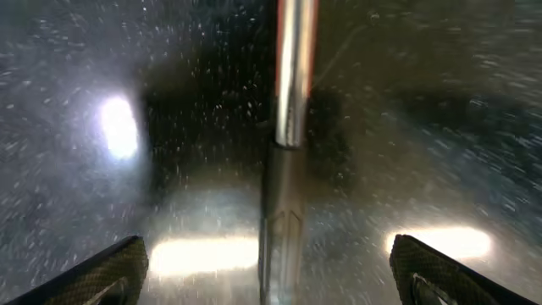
nearer item, point <488, 256> vs point <510, 102>: point <510, 102>
nearer item, point <28, 36> vs point <204, 287>: point <28, 36>
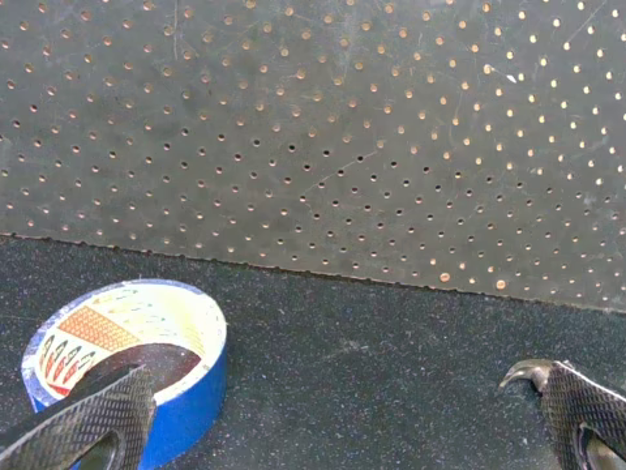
nearer item, point <257, 418> vs point <85, 199>: point <257, 418>
nearer item, point <197, 383> vs point <406, 200>: point <197, 383>
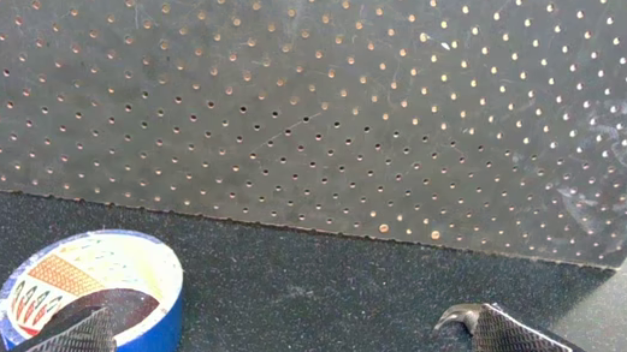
nearer item, point <435, 186> vs point <371, 36>: point <371, 36>
nearer item, point <531, 103> vs point <52, 21>: point <52, 21>
